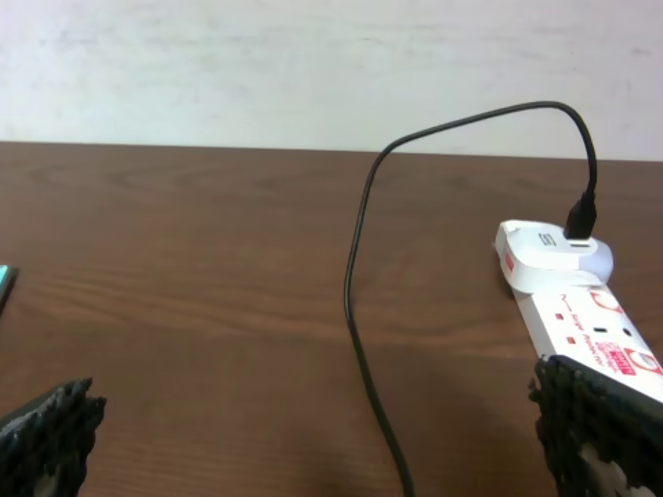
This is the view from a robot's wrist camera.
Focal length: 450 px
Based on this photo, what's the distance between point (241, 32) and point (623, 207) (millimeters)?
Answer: 476 mm
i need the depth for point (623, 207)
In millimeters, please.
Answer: 495 mm
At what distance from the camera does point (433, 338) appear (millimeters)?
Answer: 331 mm
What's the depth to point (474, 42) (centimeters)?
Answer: 52.7 cm
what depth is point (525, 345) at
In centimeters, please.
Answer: 32.8 cm
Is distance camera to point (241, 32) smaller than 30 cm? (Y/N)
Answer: N
